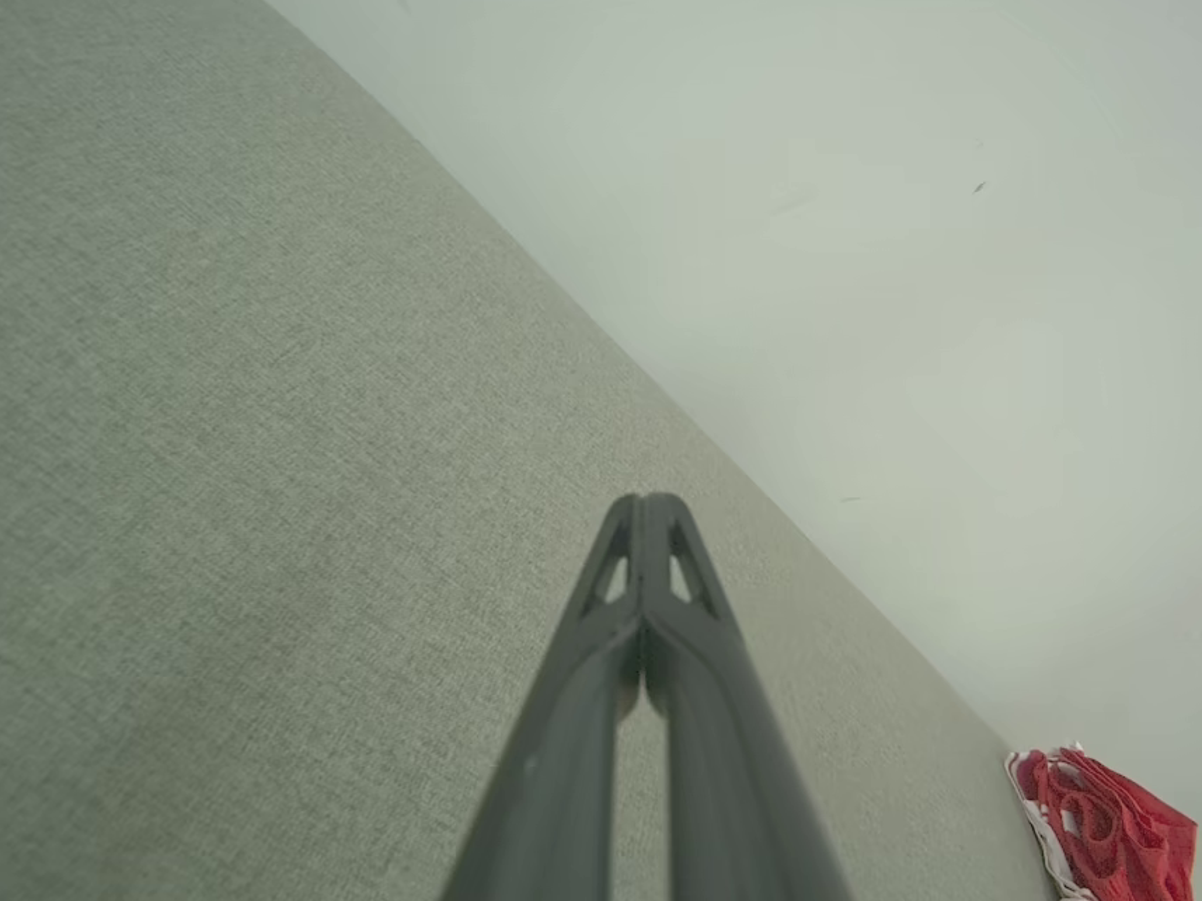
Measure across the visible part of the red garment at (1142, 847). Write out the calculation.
Real size ≈ 9.1 cm
Edge pixels: (1078, 883), (1191, 821)
Apparent size = √((1191 - 1078)² + (883 - 821)²) = 129 px
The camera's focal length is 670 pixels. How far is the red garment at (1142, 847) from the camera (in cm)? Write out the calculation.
Depth = focal length × real size / apparent size = 670 × 9.1 / 129 = 47.3 cm
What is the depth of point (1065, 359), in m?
0.57
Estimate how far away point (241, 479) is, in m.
0.18
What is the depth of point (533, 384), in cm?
31.0
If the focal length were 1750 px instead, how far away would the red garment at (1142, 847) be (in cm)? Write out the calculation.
Depth = focal length × real size / apparent size = 1750 × 9.1 / 129 = 123.4 cm
